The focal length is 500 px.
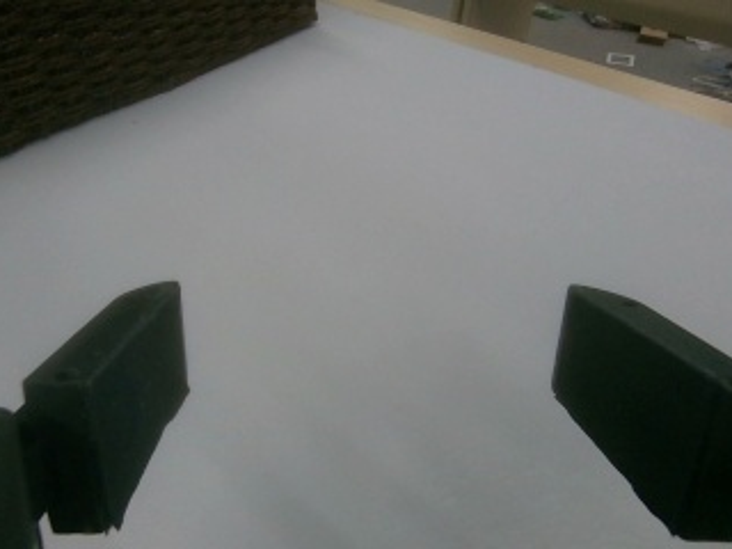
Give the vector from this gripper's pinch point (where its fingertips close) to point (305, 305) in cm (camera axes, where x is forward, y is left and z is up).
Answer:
(12.5, 2.9, -0.8)

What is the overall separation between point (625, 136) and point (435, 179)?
0.491 feet

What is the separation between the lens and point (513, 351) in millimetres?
226

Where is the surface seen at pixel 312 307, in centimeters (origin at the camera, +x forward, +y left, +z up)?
(23.6, 2.6, -1.6)

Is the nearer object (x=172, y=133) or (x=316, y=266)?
(x=316, y=266)

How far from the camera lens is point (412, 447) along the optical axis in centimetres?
19.2

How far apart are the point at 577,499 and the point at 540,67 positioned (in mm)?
403

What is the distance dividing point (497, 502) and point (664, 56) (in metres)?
2.287

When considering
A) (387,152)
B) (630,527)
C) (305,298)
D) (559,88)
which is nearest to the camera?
(630,527)

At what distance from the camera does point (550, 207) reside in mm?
299

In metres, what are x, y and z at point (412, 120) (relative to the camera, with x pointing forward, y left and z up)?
(0.362, -0.033, 0.111)

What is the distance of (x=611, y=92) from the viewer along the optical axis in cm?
40.7

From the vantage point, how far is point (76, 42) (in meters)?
0.314

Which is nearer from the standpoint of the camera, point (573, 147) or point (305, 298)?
point (305, 298)

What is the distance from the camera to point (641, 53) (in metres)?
1.990

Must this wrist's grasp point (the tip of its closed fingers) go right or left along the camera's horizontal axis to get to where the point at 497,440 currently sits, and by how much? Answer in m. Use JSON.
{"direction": "right", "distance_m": 0.051}

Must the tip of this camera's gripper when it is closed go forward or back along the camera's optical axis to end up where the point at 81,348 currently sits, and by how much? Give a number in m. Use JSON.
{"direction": "back", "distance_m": 0.042}

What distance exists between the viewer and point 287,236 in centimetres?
27.0

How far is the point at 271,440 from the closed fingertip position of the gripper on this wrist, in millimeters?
102

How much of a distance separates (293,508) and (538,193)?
22.8 centimetres

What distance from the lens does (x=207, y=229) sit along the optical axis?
0.270 meters

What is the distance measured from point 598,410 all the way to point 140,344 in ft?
0.263

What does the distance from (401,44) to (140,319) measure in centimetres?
44.1

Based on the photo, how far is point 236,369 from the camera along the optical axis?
21.0 cm

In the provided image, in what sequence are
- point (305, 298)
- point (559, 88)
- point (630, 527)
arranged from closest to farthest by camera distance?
point (630, 527) < point (305, 298) < point (559, 88)

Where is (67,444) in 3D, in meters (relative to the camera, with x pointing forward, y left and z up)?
(0.063, 0.040, -0.023)
